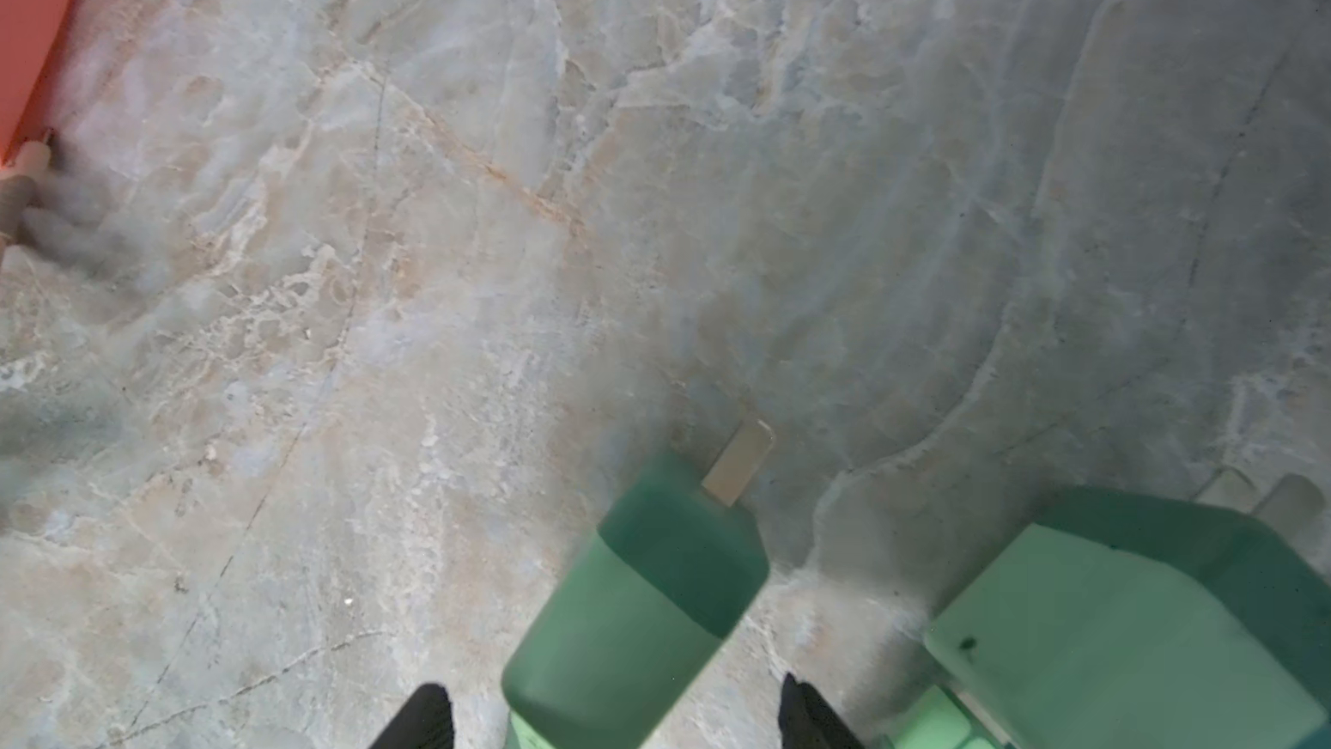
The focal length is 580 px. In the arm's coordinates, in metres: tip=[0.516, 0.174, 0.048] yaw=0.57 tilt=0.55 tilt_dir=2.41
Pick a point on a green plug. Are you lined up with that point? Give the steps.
Green plug: at (641, 608)
Spot straight below the gripper: (604, 714)
Gap right in the picture ≈ 0.006 m
Gap up in the picture ≈ 0.017 m
Picture right, in the arm's axes = (cos(yaw), sin(yaw)) = (cos(0.57), sin(0.57)) = (0.842, 0.540)
Picture up, in the arm's axes = (-sin(yaw), cos(yaw)) = (-0.540, 0.842)
Move = gap right × picture right + gap up × picture up = 0.006 × (0.842, 0.540) + 0.017 × (-0.540, 0.842) = (-0.004, 0.018) m
New position = tip + move = (0.516, 0.174) + (-0.004, 0.018) = (0.512, 0.192) m
Distance to move = √((-0.004)² + 0.018²) = 0.018 m
Lined up (within 0.02 m)? 0.018 < 0.02, so yes
